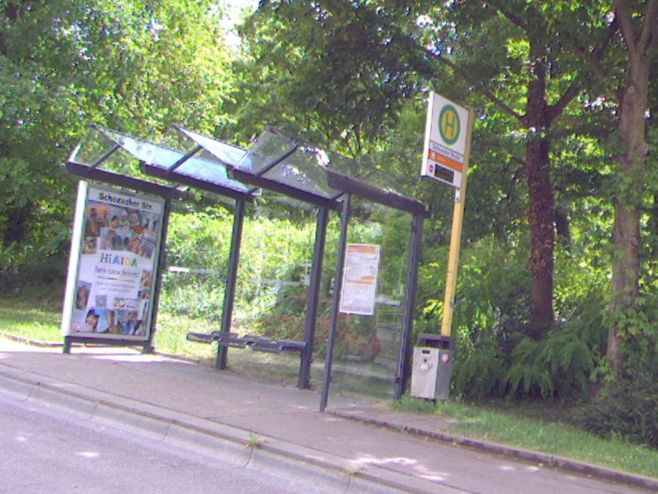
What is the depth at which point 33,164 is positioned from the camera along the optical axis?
1745cm

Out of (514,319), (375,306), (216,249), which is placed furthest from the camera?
(216,249)

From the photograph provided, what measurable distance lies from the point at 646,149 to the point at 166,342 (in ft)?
31.8

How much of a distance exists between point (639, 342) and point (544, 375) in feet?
7.59

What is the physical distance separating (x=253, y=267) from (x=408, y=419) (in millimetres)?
11387

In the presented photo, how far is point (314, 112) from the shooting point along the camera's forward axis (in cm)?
1344

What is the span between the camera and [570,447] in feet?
25.2

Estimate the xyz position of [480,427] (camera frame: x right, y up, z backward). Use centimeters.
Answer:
(155, -176, -844)

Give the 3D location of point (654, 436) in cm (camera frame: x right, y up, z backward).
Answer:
(357, -200, -879)

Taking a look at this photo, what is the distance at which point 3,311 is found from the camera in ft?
59.2

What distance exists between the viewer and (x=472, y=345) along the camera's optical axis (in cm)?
1297

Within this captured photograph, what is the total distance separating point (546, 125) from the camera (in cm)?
1317

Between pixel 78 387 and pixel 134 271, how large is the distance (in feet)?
12.8

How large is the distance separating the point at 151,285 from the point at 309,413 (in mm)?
4774

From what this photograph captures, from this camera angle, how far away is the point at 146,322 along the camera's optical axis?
12798 mm

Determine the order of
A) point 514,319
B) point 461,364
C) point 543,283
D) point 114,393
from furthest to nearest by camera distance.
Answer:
point 514,319, point 543,283, point 461,364, point 114,393

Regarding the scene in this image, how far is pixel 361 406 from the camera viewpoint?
984cm

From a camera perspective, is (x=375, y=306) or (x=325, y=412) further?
(x=375, y=306)

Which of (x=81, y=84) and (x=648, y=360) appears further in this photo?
(x=81, y=84)

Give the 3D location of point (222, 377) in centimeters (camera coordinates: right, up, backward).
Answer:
(-130, -161, -1114)

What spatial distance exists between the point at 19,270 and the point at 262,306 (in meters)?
8.74

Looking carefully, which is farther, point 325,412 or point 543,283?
point 543,283

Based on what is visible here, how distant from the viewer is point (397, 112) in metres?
14.4
